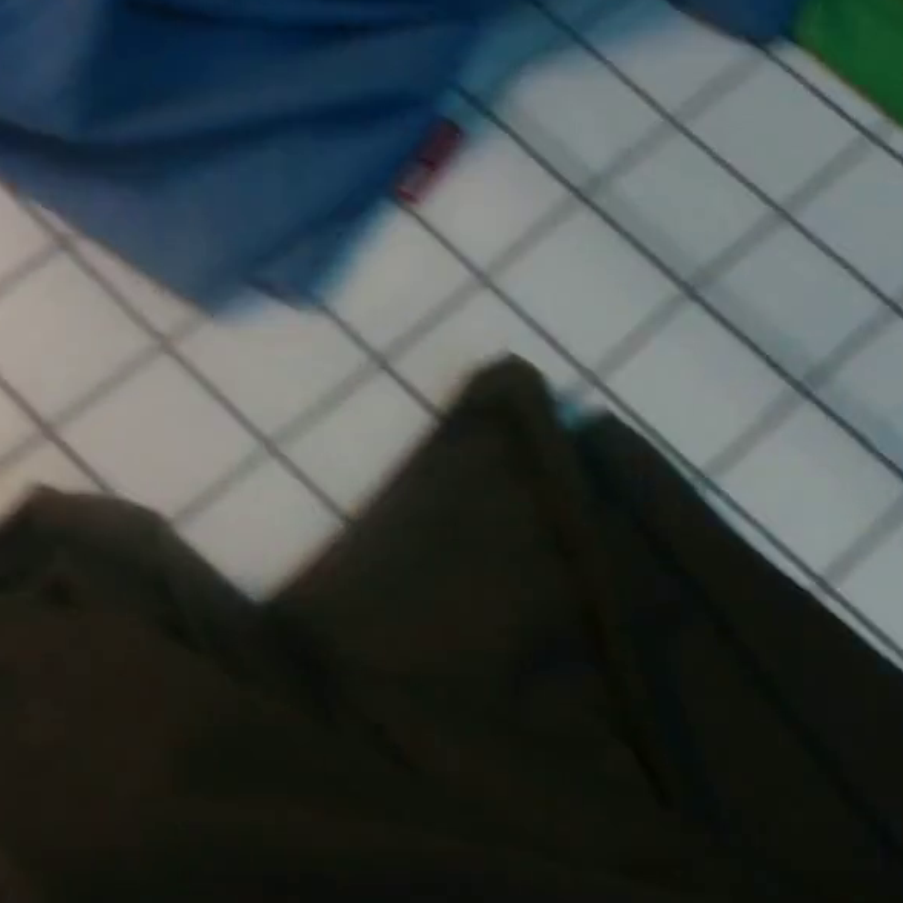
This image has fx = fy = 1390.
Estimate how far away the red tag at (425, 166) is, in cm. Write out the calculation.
Real size: about 3.1 cm
Edges: (401, 203), (456, 123)
Size in pixels = sqrt((456 - 401)^2 + (203 - 123)^2) = 97 px
Depth = focal length * real size / size in pixels = 1390 * 3.1 / 97 = 44.4 cm
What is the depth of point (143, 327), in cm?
41.0
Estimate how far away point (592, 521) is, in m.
0.386
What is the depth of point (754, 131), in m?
0.442
